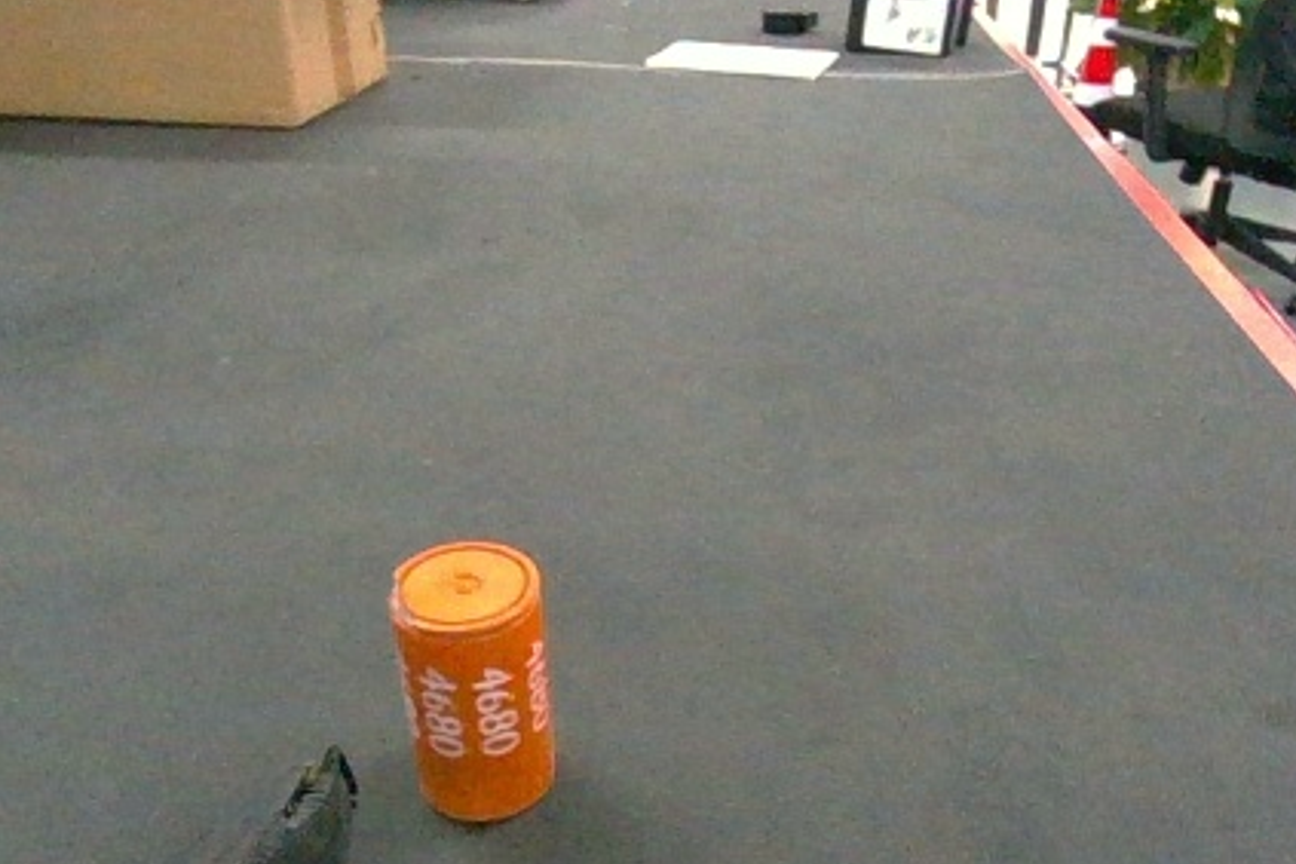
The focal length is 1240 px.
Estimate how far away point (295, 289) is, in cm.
82.1
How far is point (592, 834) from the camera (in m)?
0.399
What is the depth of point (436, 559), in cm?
38.8
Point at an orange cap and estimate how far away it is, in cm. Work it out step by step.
Location: (473, 684)
Edges: (461, 540), (485, 821)
Apparent span = sqrt((485 - 461)**2 + (821 - 540)**2) = 282 px
True span ~ 9.1 cm
Distance = focal length * true span / apparent span = 1240 * 9.1 / 282 = 40.0 cm
